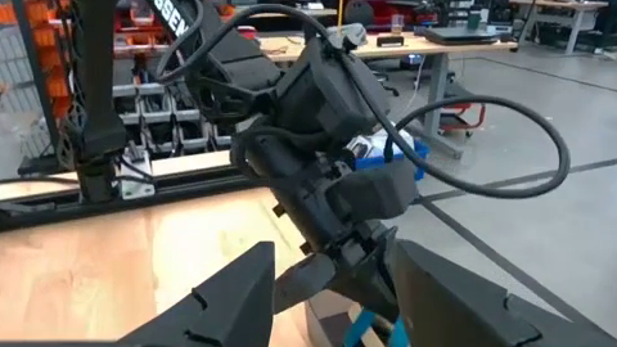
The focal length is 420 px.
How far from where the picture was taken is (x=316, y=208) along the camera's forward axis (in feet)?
1.115

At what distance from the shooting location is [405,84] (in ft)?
14.603

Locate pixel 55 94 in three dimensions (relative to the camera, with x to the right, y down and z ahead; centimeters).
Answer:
(-146.1, -45.7, 235.4)

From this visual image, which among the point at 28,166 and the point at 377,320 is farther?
the point at 28,166

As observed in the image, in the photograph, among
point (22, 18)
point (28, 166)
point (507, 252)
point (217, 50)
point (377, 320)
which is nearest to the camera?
point (217, 50)

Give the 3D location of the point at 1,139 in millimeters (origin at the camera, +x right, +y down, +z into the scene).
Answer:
(-2343, -262, 3078)

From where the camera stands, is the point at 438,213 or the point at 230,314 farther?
the point at 438,213

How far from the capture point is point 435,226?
216.9 cm

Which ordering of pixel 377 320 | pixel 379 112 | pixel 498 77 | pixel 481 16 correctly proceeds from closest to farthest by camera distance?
pixel 379 112 < pixel 377 320 < pixel 481 16 < pixel 498 77

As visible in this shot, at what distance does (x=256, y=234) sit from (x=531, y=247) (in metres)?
1.830

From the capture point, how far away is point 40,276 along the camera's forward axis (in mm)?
510

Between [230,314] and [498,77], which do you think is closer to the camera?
[230,314]

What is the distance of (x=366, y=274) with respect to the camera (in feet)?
1.097

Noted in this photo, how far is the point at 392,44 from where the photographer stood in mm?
2604

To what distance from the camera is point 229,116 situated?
0.341 m

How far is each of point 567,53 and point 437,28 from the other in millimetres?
4170

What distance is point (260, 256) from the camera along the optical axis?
0.304ft

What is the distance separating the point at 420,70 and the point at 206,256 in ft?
13.887

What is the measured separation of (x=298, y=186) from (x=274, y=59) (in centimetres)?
206.7

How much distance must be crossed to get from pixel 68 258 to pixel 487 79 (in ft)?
16.572

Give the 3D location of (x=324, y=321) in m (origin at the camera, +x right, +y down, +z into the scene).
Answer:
(0.017, 0.162, 0.449)

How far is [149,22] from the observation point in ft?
7.033

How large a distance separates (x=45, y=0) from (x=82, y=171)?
7.031 ft
